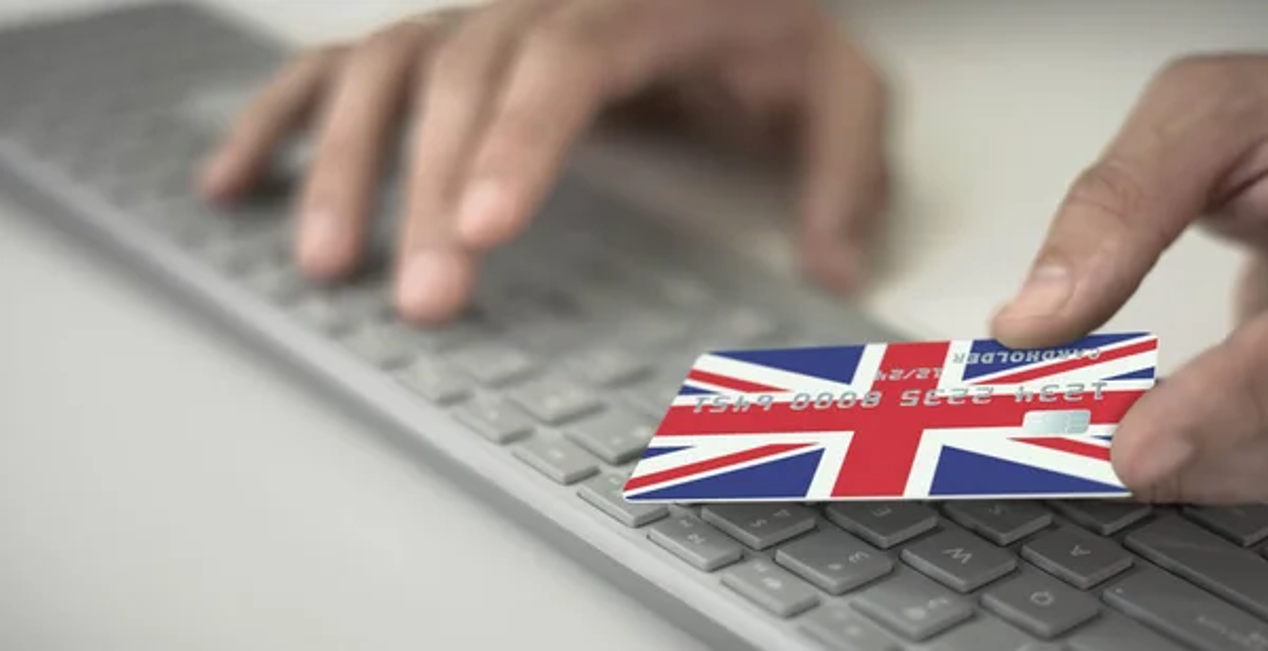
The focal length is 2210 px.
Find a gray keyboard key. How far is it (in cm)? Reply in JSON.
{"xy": [960, 561], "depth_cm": 34.4}
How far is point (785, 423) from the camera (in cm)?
35.0
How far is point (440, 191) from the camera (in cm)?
47.4
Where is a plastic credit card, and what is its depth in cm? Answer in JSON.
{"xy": [899, 421], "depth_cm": 34.4}
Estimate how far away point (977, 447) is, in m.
0.335
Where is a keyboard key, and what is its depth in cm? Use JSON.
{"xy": [759, 523], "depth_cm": 35.2}
